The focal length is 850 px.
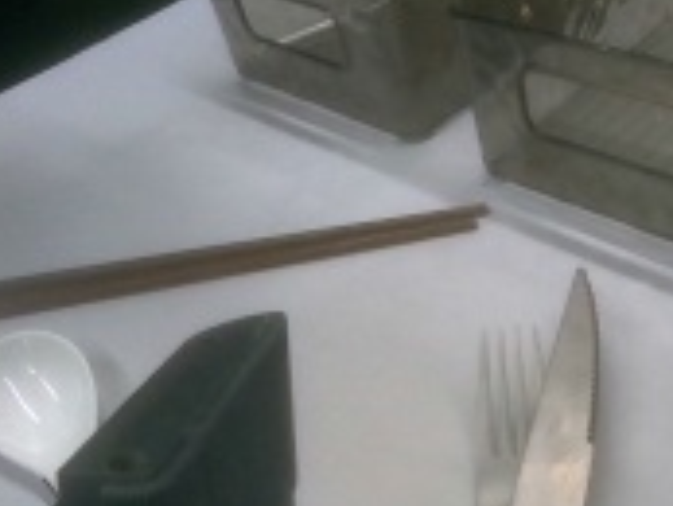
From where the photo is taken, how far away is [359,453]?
273mm

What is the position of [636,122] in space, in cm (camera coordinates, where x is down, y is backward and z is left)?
(-4.8, -29.6, -10.8)

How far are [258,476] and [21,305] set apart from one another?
0.325 metres

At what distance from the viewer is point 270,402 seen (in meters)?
0.090

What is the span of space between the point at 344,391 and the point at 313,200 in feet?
0.397

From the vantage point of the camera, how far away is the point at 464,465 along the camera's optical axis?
10.11 inches

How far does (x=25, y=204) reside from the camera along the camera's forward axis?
45.8 centimetres

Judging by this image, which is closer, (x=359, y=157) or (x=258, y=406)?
(x=258, y=406)

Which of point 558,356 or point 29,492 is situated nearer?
point 558,356

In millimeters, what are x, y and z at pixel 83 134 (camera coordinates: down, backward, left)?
(-64, -499, 135)

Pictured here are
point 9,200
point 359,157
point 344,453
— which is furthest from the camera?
point 9,200

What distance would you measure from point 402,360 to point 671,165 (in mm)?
120

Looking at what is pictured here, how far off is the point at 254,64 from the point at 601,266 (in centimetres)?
24.7

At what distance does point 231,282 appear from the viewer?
36.2 centimetres

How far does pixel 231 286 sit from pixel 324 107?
0.432ft

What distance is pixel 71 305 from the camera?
1.247 ft

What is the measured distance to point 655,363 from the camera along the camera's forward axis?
26.4 centimetres

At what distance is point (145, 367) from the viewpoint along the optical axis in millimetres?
336

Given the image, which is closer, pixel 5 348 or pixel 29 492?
pixel 29 492

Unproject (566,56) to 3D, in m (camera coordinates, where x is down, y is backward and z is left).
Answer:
(-0.068, -0.288, -0.079)

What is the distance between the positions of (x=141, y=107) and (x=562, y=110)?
27.4cm

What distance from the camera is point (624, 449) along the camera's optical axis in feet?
0.798

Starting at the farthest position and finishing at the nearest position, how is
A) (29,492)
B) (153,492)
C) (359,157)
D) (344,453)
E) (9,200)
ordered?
(9,200) → (359,157) → (29,492) → (344,453) → (153,492)
